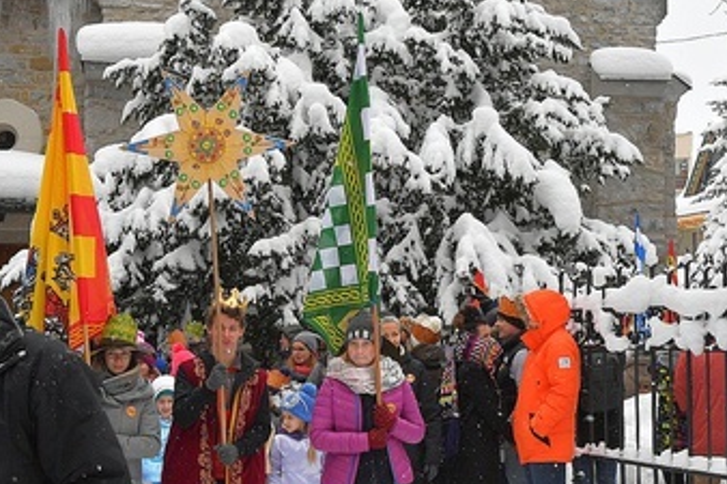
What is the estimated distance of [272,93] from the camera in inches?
468

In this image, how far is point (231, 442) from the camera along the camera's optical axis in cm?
626

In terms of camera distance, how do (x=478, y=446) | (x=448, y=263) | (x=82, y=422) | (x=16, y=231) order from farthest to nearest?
(x=16, y=231)
(x=448, y=263)
(x=478, y=446)
(x=82, y=422)

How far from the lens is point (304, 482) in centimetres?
827

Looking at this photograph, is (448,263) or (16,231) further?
(16,231)

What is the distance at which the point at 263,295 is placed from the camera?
11974mm

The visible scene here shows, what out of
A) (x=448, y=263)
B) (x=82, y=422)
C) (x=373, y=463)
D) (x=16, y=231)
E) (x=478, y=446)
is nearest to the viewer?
(x=82, y=422)

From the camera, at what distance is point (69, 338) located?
6.35 metres

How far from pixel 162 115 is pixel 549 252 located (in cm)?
432

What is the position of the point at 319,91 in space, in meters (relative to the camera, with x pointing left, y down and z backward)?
(0.44, -1.49, -12.12)

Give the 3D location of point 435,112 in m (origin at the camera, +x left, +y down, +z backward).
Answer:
(-0.77, -1.38, -13.16)

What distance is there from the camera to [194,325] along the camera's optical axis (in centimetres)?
1230

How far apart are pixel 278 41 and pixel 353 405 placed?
7.00 metres

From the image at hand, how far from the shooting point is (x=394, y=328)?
27.2 feet

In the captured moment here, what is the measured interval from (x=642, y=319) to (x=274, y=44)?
6.17m

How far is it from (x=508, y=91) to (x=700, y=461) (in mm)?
7130

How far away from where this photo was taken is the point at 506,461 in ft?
27.0

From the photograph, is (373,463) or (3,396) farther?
(373,463)

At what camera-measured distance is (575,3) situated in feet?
51.9

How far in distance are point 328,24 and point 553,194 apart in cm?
292

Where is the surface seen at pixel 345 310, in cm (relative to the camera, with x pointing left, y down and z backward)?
(11, 39, -706)

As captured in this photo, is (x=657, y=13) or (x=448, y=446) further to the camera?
(x=657, y=13)

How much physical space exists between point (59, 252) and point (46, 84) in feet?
31.8
